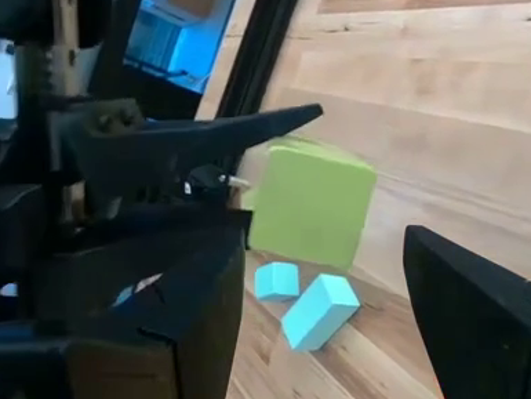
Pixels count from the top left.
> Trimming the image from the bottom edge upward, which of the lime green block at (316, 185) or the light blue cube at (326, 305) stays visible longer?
the lime green block
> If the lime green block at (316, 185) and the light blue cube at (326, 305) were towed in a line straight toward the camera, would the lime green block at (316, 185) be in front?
yes
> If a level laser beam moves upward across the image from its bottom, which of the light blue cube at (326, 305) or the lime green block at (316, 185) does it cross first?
the light blue cube
